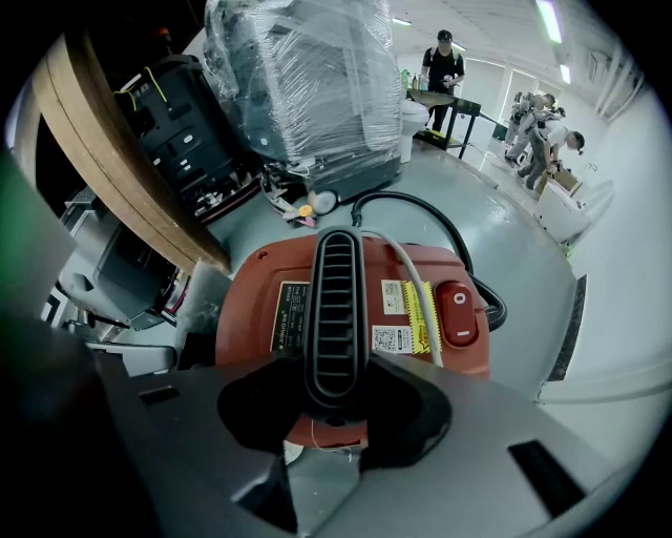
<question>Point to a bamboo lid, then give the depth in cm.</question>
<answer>bamboo lid not visible</answer>
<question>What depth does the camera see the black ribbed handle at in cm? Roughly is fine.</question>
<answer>10 cm</answer>
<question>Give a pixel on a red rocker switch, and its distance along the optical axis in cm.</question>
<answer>459,312, 11 cm</answer>
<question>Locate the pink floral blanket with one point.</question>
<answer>not in this picture</answer>
